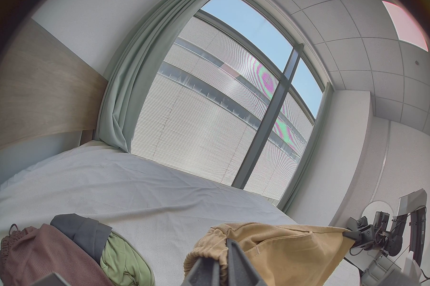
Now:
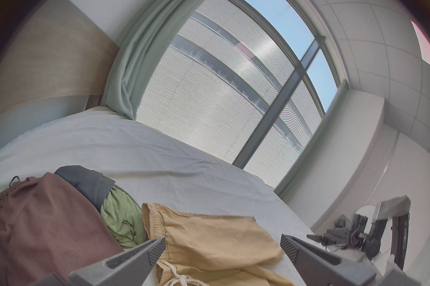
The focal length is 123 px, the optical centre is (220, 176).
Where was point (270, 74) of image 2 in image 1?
[257, 90]
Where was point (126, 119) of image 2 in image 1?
[121, 152]
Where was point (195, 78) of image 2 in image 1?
[185, 104]
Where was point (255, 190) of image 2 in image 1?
[258, 209]
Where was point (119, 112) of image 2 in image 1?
[113, 145]
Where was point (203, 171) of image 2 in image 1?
[203, 199]
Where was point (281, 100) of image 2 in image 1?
[271, 113]
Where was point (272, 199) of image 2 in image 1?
[277, 216]
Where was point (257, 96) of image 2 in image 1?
[247, 112]
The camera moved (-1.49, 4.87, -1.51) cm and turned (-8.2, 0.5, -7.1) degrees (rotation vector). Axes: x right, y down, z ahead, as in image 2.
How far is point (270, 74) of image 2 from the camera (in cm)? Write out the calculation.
In image 1: (257, 90)
Lens distortion: too large to triangulate
Depth ~ 112.7 cm
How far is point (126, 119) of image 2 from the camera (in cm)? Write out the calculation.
In image 1: (121, 152)
Lens distortion: too large to triangulate
Depth ~ 75.3 cm
